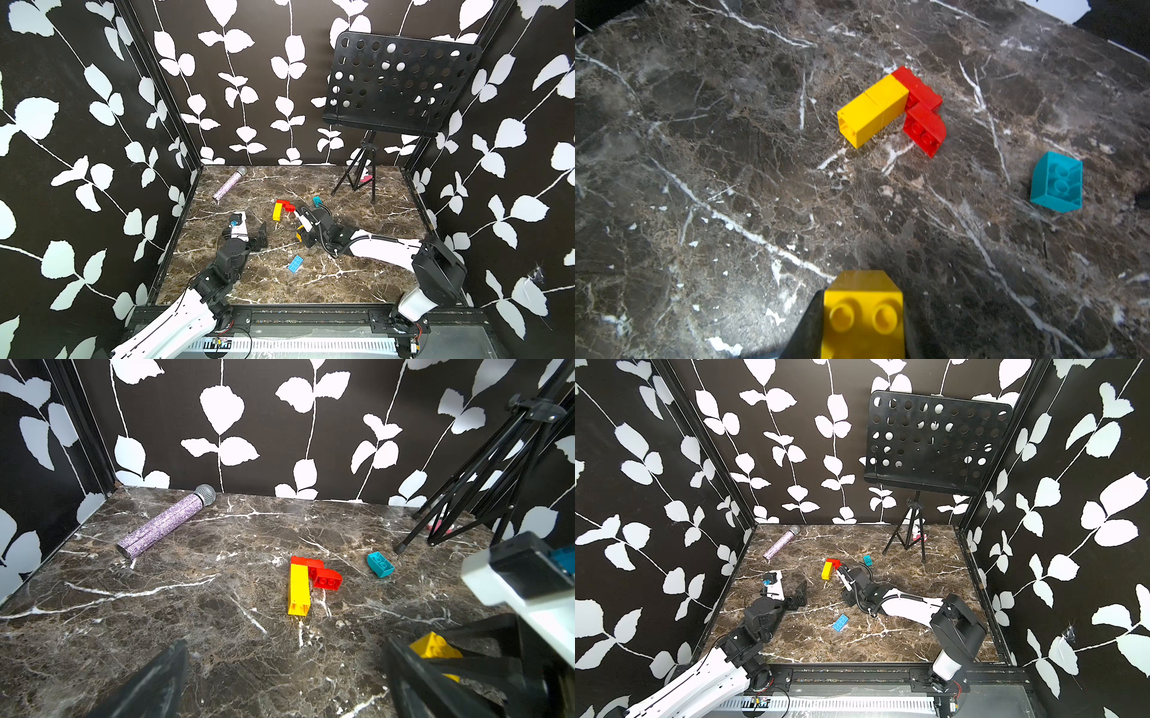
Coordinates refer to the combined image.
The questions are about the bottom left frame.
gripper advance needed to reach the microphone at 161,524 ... 30 centimeters.
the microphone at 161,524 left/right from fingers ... Left by 24 centimeters.
